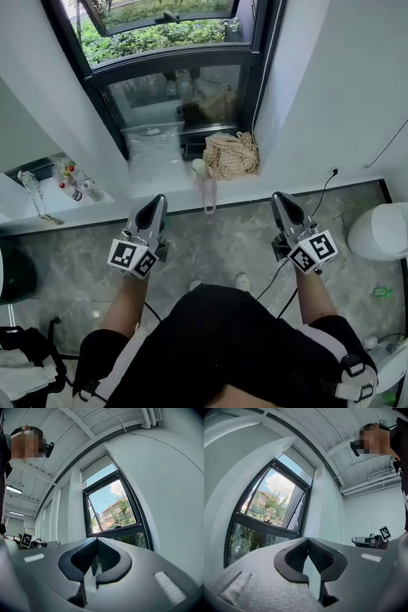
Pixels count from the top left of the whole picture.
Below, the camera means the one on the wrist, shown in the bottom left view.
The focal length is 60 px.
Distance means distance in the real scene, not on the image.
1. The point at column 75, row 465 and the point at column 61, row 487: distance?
~78.3cm.
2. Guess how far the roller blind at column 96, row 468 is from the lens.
~95.8cm.
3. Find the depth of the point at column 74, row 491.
~85.6cm.
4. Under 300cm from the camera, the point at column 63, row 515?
Yep.
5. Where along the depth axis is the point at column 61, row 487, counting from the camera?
~146.2cm.
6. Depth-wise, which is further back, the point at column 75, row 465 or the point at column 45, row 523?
The point at column 45, row 523.
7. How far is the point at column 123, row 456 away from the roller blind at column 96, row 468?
~59.1cm.
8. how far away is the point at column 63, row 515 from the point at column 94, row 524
~66.6cm.
